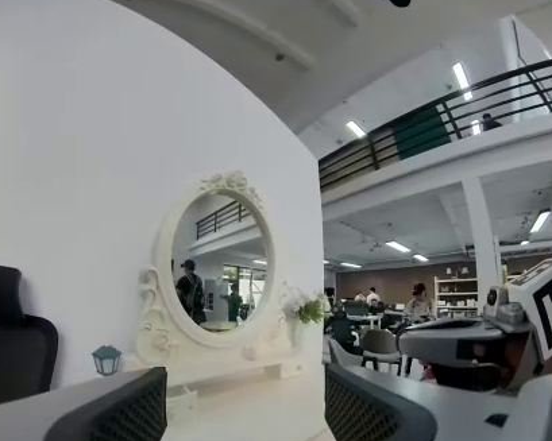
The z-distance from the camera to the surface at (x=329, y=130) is 182.0 inches.
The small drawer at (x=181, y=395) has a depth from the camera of 14.0 inches.
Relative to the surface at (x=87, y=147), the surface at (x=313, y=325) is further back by 18.1 inches.
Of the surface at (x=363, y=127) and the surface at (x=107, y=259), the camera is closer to the surface at (x=107, y=259).
